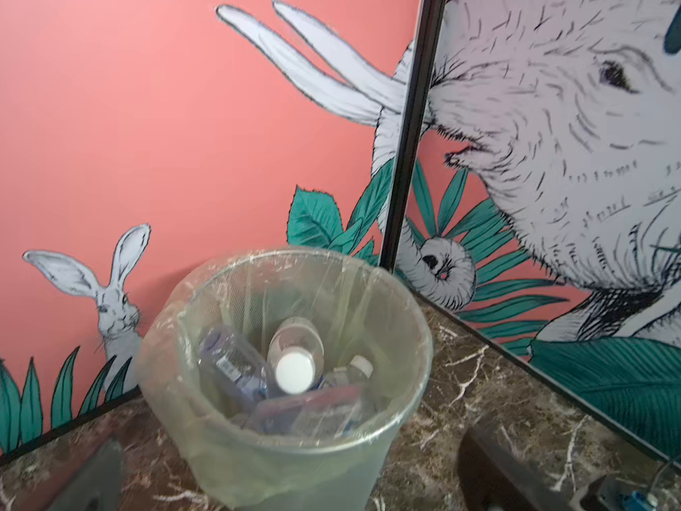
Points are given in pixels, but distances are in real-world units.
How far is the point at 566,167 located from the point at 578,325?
26.8cm

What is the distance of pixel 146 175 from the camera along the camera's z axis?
0.475 meters

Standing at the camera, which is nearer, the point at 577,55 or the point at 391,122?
the point at 577,55

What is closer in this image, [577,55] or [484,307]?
[577,55]

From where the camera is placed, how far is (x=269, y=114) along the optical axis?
577 millimetres

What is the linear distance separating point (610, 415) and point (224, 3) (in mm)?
915

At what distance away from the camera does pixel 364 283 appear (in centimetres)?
43.4

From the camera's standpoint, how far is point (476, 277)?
81.8 centimetres

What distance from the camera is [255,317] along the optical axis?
1.490 ft

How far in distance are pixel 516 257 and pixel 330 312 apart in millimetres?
460

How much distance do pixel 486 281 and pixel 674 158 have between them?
1.132 feet

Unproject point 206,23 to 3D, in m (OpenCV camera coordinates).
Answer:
(-0.188, -0.304, 0.453)

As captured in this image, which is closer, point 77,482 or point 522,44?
point 77,482

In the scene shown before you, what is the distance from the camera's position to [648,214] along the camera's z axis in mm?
577

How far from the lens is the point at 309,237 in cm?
76.4

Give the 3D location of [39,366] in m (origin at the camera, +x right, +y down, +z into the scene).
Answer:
(-0.466, 0.162, 0.467)

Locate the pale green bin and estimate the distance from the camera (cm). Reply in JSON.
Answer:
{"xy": [285, 484], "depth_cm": 27.9}

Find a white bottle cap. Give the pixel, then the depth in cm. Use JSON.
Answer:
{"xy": [293, 366], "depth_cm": 36.1}

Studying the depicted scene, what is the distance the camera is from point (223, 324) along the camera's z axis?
15.43 inches
